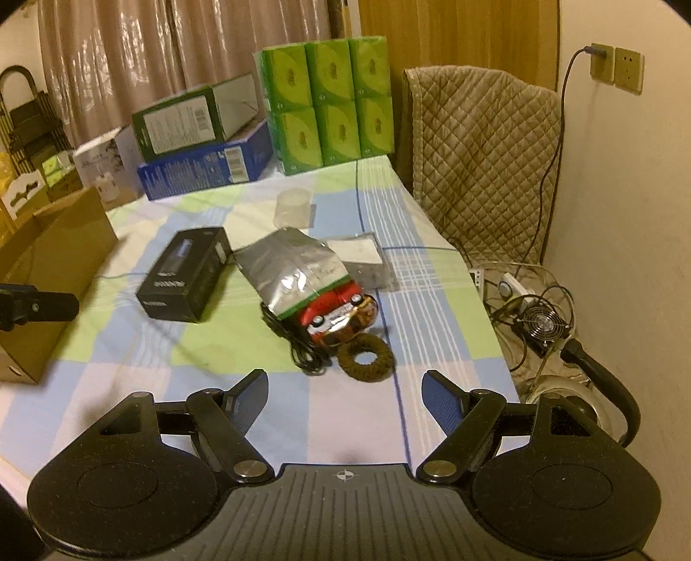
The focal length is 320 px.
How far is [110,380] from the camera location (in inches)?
11.11

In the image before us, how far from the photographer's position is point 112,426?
0.062 meters

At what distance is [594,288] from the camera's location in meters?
0.593

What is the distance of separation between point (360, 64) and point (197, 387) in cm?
60.1

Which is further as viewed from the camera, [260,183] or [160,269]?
[260,183]

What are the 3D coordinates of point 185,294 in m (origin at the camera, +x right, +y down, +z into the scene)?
(-0.171, -0.005, 0.318)

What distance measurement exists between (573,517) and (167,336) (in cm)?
37.9

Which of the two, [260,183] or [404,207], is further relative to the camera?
[260,183]

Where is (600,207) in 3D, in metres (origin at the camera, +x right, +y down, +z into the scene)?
(0.571, -0.203, 0.531)

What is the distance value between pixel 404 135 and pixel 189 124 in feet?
1.538

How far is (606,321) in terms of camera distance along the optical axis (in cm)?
55.2

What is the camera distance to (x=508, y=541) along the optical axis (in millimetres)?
35

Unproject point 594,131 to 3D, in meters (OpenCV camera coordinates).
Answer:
(0.559, -0.374, 0.483)

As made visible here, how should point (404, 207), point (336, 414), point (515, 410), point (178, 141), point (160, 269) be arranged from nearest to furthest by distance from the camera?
1. point (515, 410)
2. point (336, 414)
3. point (160, 269)
4. point (404, 207)
5. point (178, 141)

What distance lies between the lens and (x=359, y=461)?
0.708 feet

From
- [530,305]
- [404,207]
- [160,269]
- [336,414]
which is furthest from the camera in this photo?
[530,305]

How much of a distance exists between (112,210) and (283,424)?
0.732 metres

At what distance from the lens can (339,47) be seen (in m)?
0.462

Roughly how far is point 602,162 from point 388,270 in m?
0.598

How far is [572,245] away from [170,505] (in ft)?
2.946

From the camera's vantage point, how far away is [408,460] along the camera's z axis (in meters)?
0.212

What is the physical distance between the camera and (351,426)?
23.9 cm

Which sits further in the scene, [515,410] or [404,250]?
[404,250]
